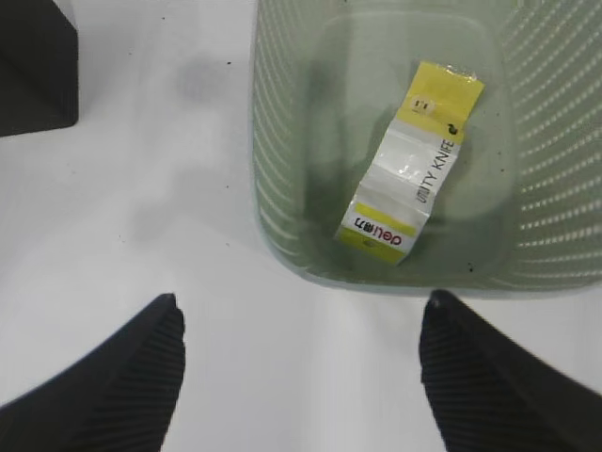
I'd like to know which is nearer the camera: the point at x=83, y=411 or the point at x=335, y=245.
the point at x=83, y=411

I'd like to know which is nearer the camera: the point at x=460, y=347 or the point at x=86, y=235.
the point at x=460, y=347

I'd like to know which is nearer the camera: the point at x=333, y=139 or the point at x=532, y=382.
the point at x=532, y=382

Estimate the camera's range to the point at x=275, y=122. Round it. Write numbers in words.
twenty-three centimetres

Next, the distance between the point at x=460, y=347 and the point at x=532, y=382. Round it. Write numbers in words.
two centimetres

